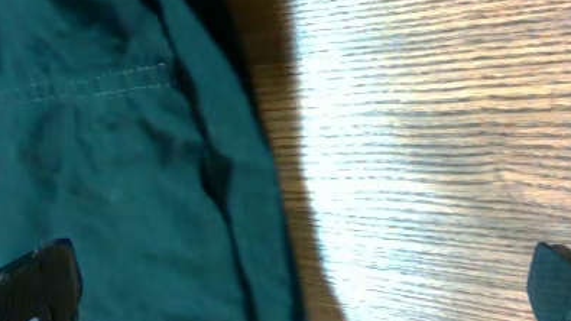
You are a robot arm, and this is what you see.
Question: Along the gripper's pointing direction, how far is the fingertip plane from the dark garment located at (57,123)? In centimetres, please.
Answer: about 9.8 centimetres

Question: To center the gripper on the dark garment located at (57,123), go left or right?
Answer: left

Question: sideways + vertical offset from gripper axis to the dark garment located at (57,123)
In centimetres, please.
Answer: left 10.8 centimetres, down 2.1 centimetres

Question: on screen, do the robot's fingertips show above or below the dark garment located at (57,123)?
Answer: below

